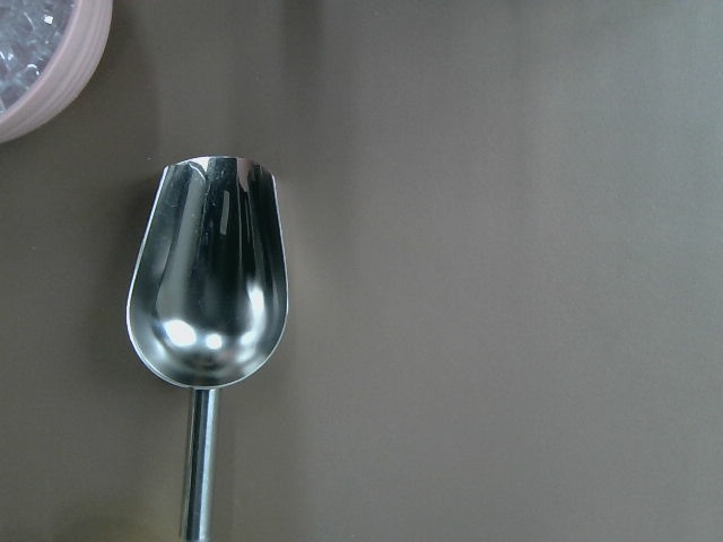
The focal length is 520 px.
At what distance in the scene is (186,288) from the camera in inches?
13.10

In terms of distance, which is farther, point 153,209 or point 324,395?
point 324,395

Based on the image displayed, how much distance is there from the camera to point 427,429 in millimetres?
371

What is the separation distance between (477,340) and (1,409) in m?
0.33

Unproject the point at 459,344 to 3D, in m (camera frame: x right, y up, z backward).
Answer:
(0.068, -0.053, -0.367)

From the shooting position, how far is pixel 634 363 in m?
0.37

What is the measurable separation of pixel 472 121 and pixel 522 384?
0.19m

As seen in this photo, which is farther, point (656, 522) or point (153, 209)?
point (656, 522)

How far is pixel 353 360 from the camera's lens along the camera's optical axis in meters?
0.36

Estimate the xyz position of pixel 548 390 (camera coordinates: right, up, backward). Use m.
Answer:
(0.132, -0.086, -0.372)

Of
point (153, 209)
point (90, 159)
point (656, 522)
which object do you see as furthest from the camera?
point (656, 522)

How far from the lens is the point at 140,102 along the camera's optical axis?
34.6 centimetres

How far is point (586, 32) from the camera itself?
352 millimetres

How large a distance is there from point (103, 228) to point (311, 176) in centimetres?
14.4

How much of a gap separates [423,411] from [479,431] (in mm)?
43

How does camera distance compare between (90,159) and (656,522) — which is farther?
(656,522)

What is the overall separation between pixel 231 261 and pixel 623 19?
30.8 cm

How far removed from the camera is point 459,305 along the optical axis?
36.4 cm

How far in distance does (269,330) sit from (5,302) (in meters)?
0.18

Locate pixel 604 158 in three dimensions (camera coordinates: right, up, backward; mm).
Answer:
(166, 76, -359)

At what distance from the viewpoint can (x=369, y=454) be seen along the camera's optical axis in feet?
1.22

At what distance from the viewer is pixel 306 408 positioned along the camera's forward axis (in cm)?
36.7

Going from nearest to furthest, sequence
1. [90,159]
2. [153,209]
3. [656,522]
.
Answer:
[153,209]
[90,159]
[656,522]
